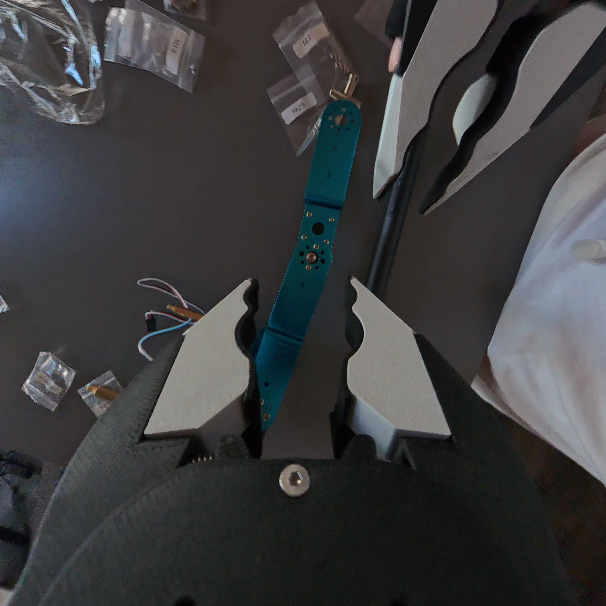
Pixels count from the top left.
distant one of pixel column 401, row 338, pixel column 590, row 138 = pixel column 590, row 138
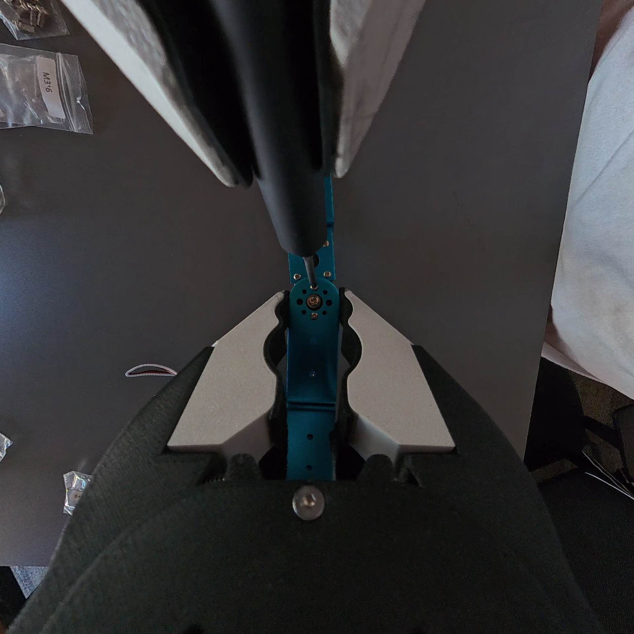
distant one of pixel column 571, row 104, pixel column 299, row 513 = pixel column 571, row 104
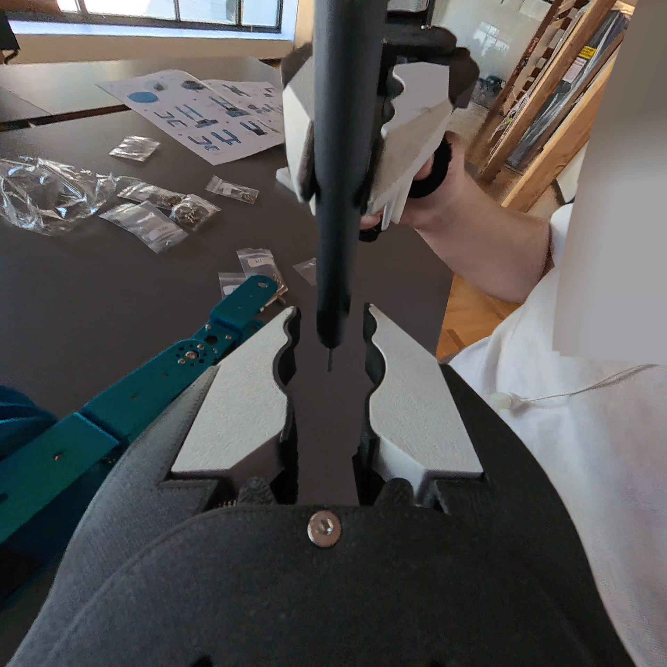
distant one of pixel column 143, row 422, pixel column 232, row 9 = pixel column 232, row 9
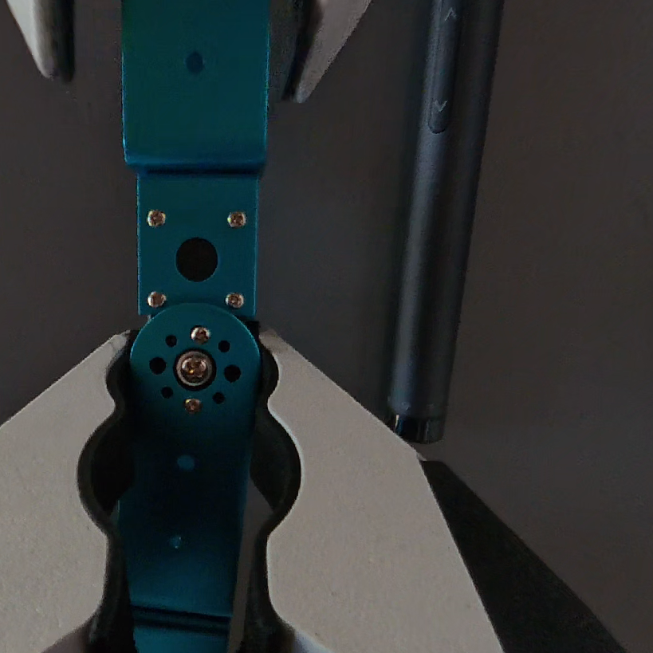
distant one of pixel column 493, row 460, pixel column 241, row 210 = pixel column 493, row 460
